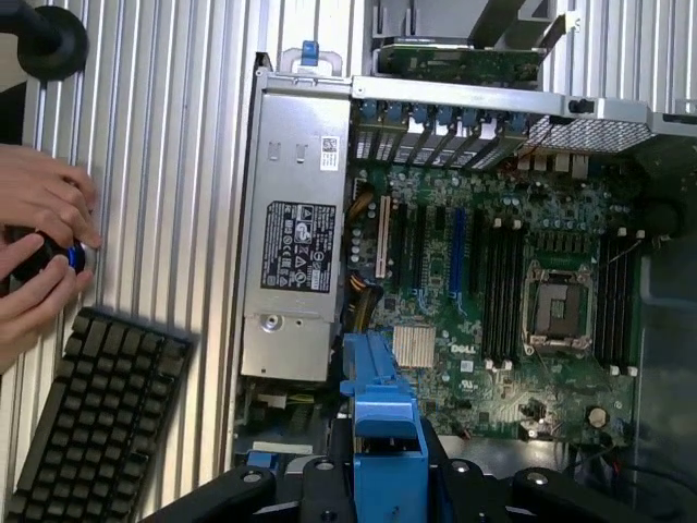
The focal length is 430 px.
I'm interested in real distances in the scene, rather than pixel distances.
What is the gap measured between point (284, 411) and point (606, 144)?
0.381 m

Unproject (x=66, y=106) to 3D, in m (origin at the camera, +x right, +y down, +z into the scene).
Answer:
(-0.319, -0.182, 0.482)

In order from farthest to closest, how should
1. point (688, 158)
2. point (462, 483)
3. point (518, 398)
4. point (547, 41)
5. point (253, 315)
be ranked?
point (518, 398), point (547, 41), point (688, 158), point (253, 315), point (462, 483)

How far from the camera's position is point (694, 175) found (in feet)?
1.311

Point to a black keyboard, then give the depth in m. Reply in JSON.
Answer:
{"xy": [93, 421], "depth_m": 0.436}

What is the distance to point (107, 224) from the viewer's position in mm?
481

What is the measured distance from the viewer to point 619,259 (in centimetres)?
46.6

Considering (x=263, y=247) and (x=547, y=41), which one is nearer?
(x=263, y=247)

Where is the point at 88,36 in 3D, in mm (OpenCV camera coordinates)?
(-297, -263, 485)

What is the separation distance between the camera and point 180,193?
0.482 m

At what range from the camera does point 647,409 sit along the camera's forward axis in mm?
450

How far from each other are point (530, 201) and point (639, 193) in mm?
124

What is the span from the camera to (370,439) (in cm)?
12.6

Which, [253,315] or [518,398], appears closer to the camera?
[253,315]

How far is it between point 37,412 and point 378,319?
1.287 ft

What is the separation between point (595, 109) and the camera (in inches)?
12.54

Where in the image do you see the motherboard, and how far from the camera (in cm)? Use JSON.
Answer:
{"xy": [489, 294], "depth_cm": 46.2}

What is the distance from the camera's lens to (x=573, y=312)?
463 millimetres

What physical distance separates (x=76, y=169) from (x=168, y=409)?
0.906 feet
